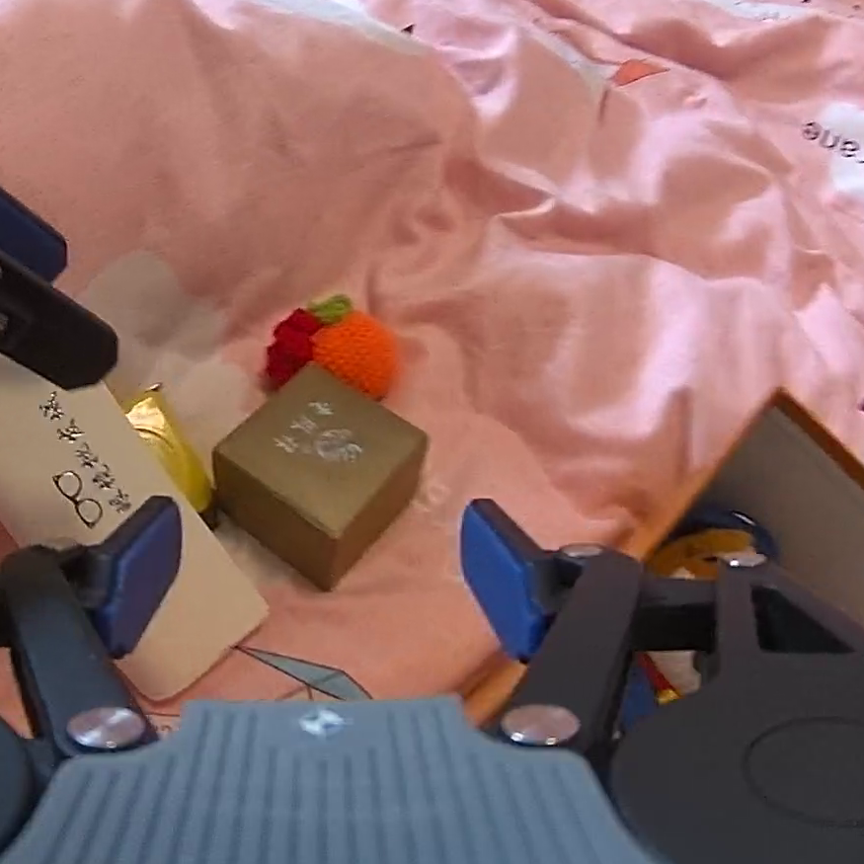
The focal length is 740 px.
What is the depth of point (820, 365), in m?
0.313
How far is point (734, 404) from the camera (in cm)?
29.7
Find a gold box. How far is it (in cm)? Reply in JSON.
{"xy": [318, 472], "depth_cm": 26.0}
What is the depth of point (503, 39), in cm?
40.1
